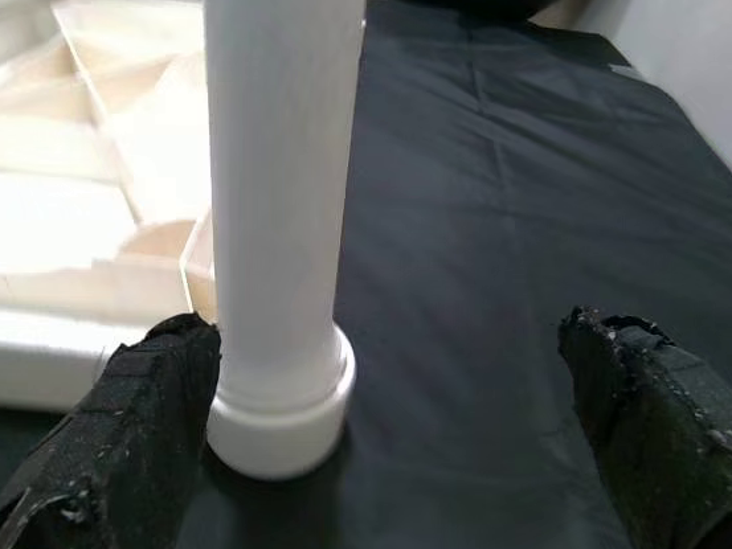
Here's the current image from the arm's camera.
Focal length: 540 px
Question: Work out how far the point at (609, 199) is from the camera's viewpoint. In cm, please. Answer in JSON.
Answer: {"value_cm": 36.6}

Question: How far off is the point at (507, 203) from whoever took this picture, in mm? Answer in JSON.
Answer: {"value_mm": 347}

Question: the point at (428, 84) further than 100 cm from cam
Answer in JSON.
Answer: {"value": false}

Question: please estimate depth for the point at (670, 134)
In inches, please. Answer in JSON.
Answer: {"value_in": 18.2}

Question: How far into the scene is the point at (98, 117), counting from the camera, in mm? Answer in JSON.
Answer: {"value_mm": 348}

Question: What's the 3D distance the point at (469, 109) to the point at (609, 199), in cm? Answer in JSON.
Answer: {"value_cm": 14.5}

